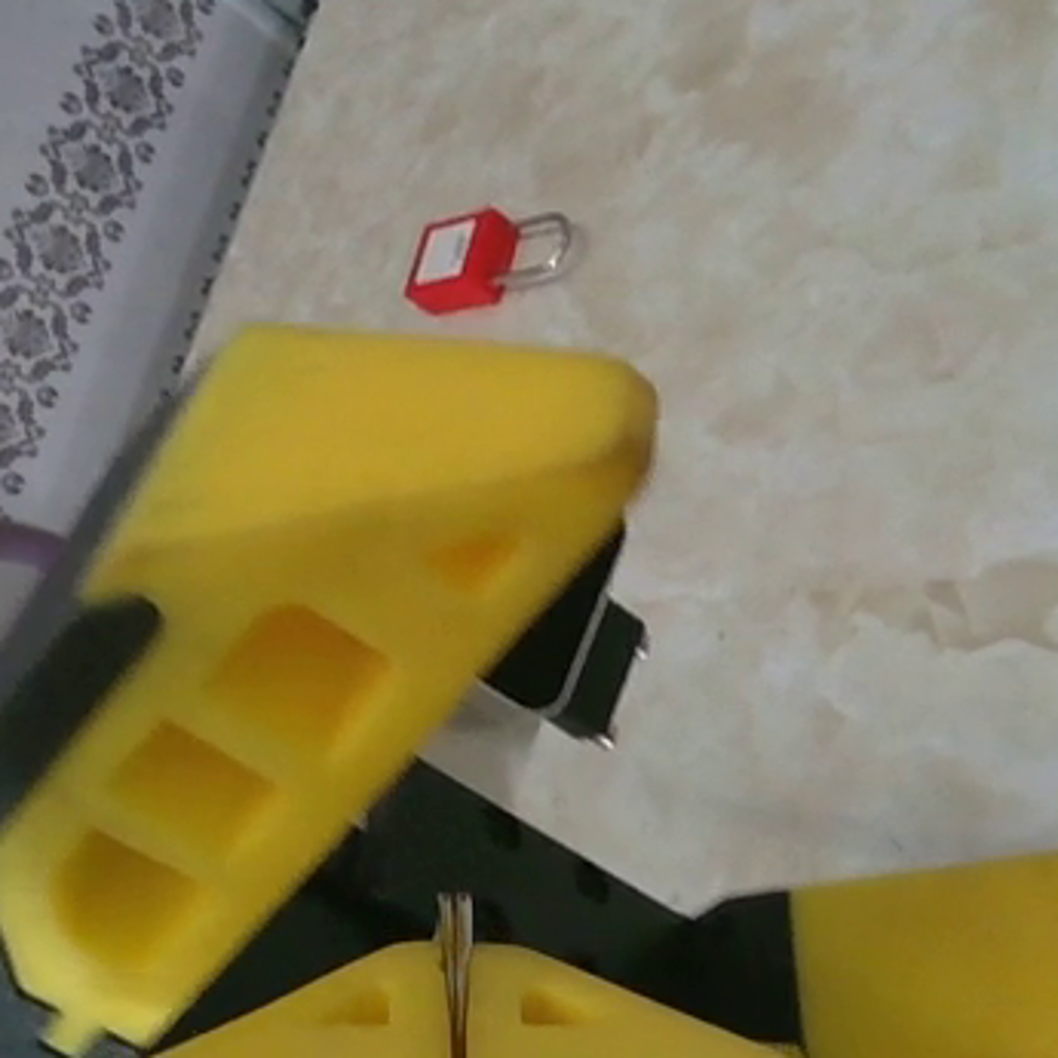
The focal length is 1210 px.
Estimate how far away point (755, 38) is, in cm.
47.4
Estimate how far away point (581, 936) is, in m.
0.161
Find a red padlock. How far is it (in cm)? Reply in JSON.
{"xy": [464, 253], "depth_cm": 52.8}
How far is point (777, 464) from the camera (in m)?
0.395
